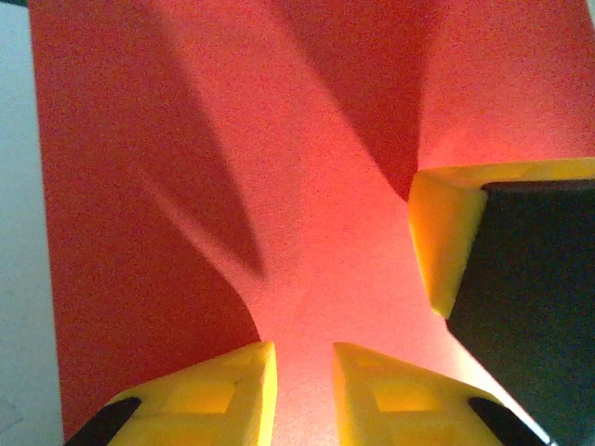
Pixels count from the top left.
Prompt: Work out how far left or right the flat paper near (x=186, y=139) is from the claw.
Response: With respect to the gripper tips, the lateral displacement of the flat paper near (x=186, y=139) is 24 mm left.

Prompt: If we only count the gripper's forward direction, how far is the flat paper near (x=186, y=139) from the fingertips?
Response: The forward offset of the flat paper near (x=186, y=139) from the gripper's fingertips along the tool axis is 6 mm.

